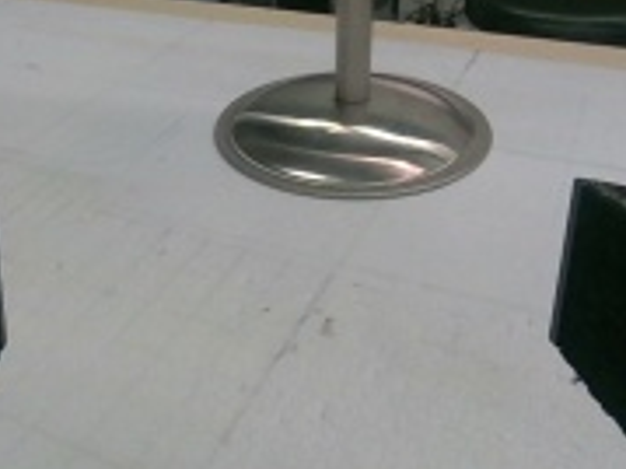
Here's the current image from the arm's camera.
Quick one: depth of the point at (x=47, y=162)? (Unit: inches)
Depth: 15.3 inches.
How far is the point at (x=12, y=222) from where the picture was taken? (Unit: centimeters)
Estimated at 34.2 centimeters.
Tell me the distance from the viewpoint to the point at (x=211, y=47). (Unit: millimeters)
That's 524 millimeters.
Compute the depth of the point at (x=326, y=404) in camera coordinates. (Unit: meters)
It's 0.255 meters away.
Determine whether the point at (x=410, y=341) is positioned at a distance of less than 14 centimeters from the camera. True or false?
False
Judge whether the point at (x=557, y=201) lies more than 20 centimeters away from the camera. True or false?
True
